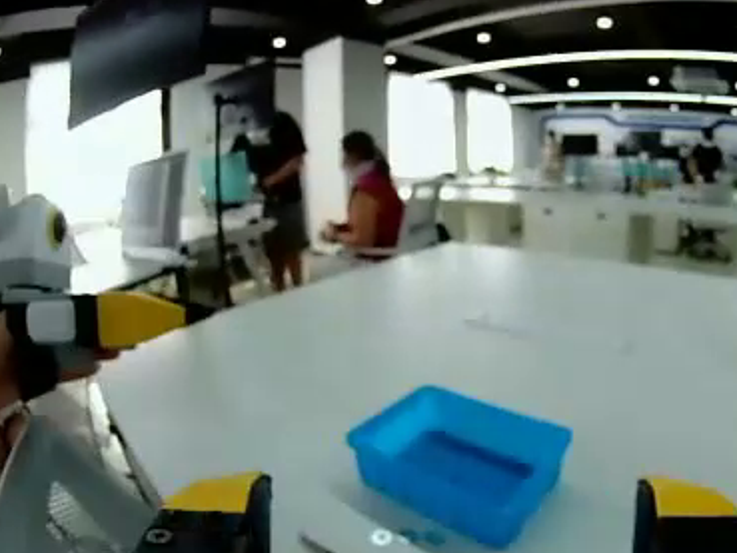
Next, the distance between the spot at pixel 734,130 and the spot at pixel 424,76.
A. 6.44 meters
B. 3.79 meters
B. 3.79 meters
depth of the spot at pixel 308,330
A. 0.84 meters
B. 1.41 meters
A. 0.84 meters
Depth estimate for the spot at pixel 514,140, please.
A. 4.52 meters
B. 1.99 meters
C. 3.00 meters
A. 4.52 meters
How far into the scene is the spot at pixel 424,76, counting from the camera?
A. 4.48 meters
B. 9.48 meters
A. 4.48 meters
